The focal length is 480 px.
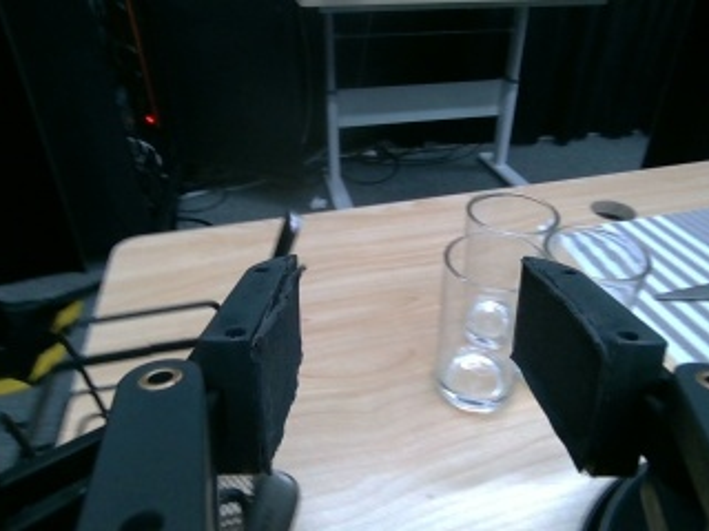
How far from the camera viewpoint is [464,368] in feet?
1.01

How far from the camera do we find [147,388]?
65mm

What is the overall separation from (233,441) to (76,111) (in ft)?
4.73

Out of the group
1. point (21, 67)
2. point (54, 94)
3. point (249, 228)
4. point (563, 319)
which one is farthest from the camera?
point (54, 94)

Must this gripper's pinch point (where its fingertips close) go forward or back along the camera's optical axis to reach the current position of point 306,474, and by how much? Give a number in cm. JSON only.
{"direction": "forward", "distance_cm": 18.1}

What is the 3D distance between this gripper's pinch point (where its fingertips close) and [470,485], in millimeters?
220

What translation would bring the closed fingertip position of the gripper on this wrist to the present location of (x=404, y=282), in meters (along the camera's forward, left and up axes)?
(0.335, -0.035, -0.008)

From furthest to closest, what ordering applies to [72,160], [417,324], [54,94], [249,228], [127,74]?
[127,74] → [72,160] → [54,94] → [249,228] → [417,324]

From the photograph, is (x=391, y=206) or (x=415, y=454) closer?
(x=415, y=454)

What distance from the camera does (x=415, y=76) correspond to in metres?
2.04

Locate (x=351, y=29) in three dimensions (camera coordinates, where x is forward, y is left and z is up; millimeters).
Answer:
(1864, 12, 916)

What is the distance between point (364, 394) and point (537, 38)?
2208 millimetres

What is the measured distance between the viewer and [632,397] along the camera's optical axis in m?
0.07

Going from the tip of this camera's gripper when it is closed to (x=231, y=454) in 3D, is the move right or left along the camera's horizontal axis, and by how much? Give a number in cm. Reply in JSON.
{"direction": "left", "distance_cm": 3.2}

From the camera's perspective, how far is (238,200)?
6.238 feet

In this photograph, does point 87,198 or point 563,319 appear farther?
point 87,198

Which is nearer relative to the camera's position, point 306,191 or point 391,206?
point 391,206

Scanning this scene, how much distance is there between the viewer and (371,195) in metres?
1.94

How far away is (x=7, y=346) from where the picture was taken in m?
1.25

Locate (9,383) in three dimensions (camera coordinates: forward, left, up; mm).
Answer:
(1158, 823, -284)

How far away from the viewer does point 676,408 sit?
0.06 m

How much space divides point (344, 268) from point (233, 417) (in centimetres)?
39.3

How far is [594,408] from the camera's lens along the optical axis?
0.07 m

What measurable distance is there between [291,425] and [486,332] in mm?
144

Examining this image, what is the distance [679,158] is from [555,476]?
1.52m

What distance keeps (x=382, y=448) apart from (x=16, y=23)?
1.33 m

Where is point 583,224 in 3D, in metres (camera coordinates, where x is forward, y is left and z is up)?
(0.524, -0.253, 0.045)
